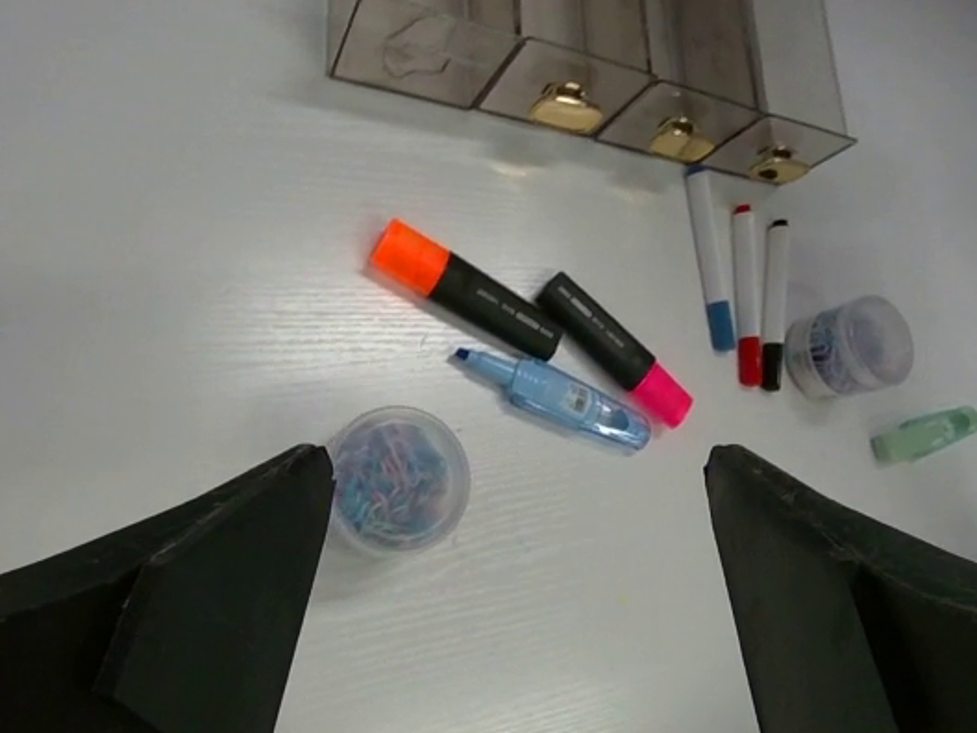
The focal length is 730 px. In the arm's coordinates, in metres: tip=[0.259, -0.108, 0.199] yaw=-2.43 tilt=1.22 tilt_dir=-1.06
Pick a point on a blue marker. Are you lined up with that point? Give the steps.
Blue marker: at (543, 391)
Going straight down, the gripper lands at: (351, 516)
Gap right in the picture: about 0.102 m
Gap up in the picture: about 0.069 m
Picture right, in the arm's axes = (cos(yaw), sin(yaw)) = (cos(-2.43), sin(-2.43)) = (-0.757, -0.653)
Picture up, in the arm's axes = (-sin(yaw), cos(yaw)) = (0.653, -0.757)
Move = gap right * picture right + gap up * picture up = 0.102 * (-0.757, -0.653) + 0.069 * (0.653, -0.757) = (-0.032, -0.119) m
Target = tip + move = (0.259, -0.108) + (-0.032, -0.119) = (0.227, -0.227) m
Length of the move = sqrt((-0.032)^2 + (-0.119)^2) = 0.123 m
Lined up (within 0.02 m)? 0.123 >= 0.02, so no
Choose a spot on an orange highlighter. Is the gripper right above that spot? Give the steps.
Orange highlighter: at (426, 267)
Going straight down, the gripper lands at: (351, 516)
Gap right in the picture: about 0.036 m
Gap up in the picture: about 0.121 m
Picture right, in the arm's axes = (cos(yaw), sin(yaw)) = (cos(-2.43), sin(-2.43)) = (-0.757, -0.653)
Picture up, in the arm's axes = (-sin(yaw), cos(yaw)) = (0.653, -0.757)
Move = gap right * picture right + gap up * picture up = 0.036 * (-0.757, -0.653) + 0.121 * (0.653, -0.757) = (0.052, -0.115) m
Target = tip + move = (0.259, -0.108) + (0.052, -0.115) = (0.311, -0.223) m
Length of the move = sqrt(0.052^2 + (-0.115)^2) = 0.126 m
Lined up (within 0.02 m)? 0.126 >= 0.02, so no
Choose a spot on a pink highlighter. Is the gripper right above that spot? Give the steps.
Pink highlighter: at (580, 313)
Going straight down, the gripper lands at: (351, 516)
Gap right in the picture: about 0.122 m
Gap up in the picture: about 0.114 m
Picture right, in the arm's axes = (cos(yaw), sin(yaw)) = (cos(-2.43), sin(-2.43)) = (-0.757, -0.653)
Picture up, in the arm's axes = (-sin(yaw), cos(yaw)) = (0.653, -0.757)
Move = gap right * picture right + gap up * picture up = 0.122 * (-0.757, -0.653) + 0.114 * (0.653, -0.757) = (-0.018, -0.166) m
Target = tip + move = (0.259, -0.108) + (-0.018, -0.166) = (0.241, -0.274) m
Length of the move = sqrt((-0.018)^2 + (-0.166)^2) = 0.167 m
Lined up (within 0.02 m)? 0.167 >= 0.02, so no
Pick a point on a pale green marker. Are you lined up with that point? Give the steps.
Pale green marker: at (916, 437)
Going straight down, the gripper lands at: (351, 516)
Gap right in the picture: about 0.400 m
Gap up in the picture: about 0.071 m
Picture right, in the arm's axes = (cos(yaw), sin(yaw)) = (cos(-2.43), sin(-2.43)) = (-0.757, -0.653)
Picture up, in the arm's axes = (-sin(yaw), cos(yaw)) = (0.653, -0.757)
Move = gap right * picture right + gap up * picture up = 0.400 * (-0.757, -0.653) + 0.071 * (0.653, -0.757) = (-0.256, -0.315) m
Target = tip + move = (0.259, -0.108) + (-0.256, -0.315) = (0.003, -0.423) m
Length of the move = sqrt((-0.256)^2 + (-0.315)^2) = 0.406 m
Lined up (within 0.02 m)? 0.406 >= 0.02, so no
